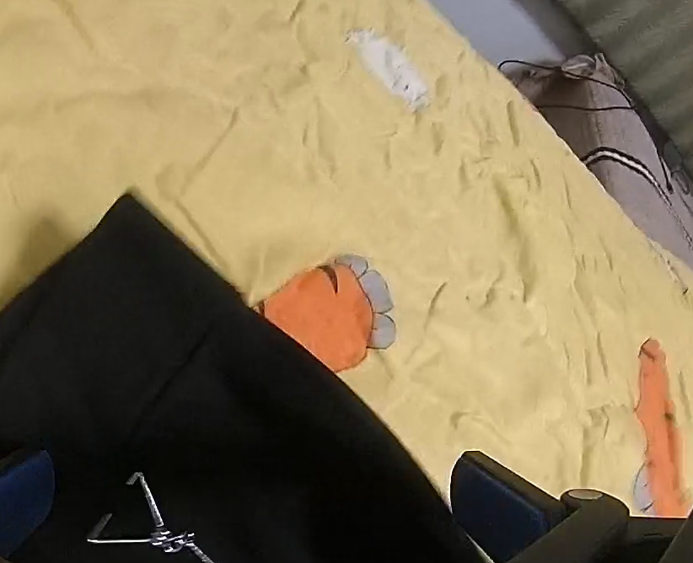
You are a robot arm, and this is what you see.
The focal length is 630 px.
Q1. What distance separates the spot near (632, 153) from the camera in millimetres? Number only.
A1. 944

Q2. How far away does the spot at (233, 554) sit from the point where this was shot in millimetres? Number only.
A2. 174

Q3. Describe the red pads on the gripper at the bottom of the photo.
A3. The gripper's pads are dark blue, not red.

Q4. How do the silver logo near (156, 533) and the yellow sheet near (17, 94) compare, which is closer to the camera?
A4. silver logo

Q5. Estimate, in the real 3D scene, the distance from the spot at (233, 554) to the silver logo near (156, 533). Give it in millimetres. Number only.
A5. 25

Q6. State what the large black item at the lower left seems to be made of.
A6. Fabric

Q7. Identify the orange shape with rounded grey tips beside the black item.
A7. It is a cartoon-style animal paw printed on the sheet.

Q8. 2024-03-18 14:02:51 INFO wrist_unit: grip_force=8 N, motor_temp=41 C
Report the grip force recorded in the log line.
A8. The recorded grip force is 8 N.

